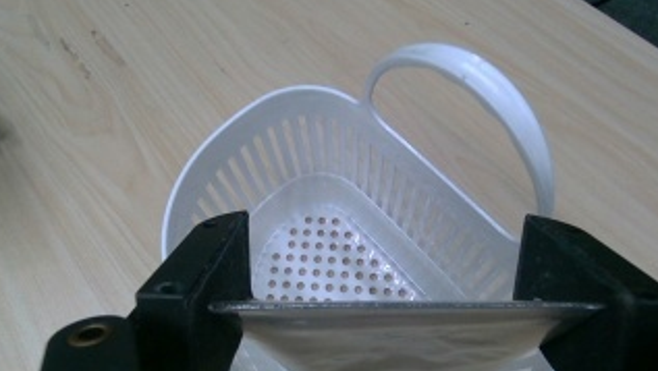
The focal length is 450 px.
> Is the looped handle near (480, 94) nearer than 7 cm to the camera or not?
no
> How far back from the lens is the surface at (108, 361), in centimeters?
Approximately 6.0 cm.
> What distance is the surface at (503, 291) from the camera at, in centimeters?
That's 19.2 cm.
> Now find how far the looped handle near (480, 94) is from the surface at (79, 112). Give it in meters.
Just about 0.308 m.
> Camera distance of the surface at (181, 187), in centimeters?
Somewhere near 18.7 cm.
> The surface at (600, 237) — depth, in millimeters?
I'd estimate 271 mm.
